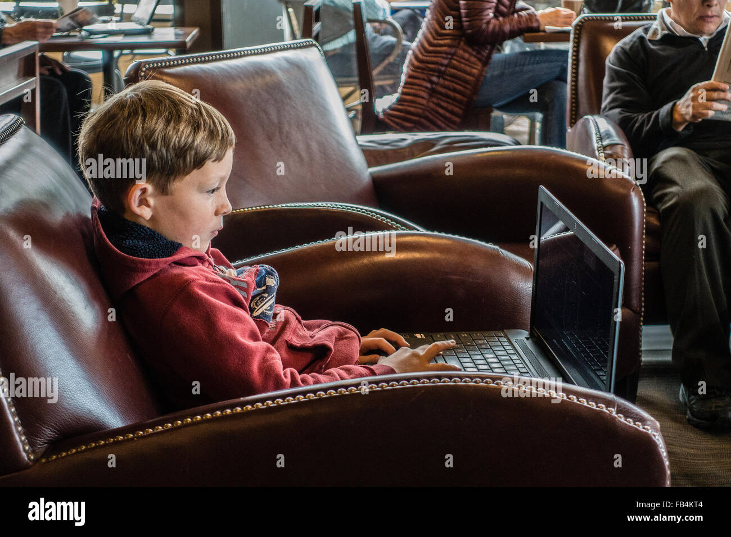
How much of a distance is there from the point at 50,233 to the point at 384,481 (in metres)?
0.47

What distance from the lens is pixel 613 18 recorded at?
7.66 ft

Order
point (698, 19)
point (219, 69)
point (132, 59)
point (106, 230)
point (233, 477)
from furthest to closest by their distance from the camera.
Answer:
point (132, 59) → point (698, 19) → point (219, 69) → point (106, 230) → point (233, 477)

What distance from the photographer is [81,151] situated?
93 cm

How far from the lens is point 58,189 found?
95 cm

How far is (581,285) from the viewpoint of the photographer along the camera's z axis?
1.11m

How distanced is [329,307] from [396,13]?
11.7ft

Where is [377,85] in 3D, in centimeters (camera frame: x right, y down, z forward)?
(6, -89, 364)

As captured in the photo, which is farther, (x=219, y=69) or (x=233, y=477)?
(x=219, y=69)

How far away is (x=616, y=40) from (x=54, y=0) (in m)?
2.96

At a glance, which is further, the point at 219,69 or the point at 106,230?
the point at 219,69

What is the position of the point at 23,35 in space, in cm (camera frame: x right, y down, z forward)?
(-137, -94, 301)

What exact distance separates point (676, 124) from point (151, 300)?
1.56 metres

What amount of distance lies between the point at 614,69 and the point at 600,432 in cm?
160

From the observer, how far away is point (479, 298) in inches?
51.6

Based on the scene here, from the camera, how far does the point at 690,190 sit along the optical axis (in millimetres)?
1787

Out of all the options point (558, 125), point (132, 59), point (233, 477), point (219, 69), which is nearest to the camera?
point (233, 477)

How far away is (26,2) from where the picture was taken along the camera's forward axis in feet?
12.7

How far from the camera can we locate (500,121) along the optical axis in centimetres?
418

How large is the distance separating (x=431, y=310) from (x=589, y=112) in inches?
50.6

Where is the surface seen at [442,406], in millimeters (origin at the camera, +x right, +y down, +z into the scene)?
(81, 146, 792)

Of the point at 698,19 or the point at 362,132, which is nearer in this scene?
the point at 698,19

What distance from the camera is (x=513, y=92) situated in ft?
9.92
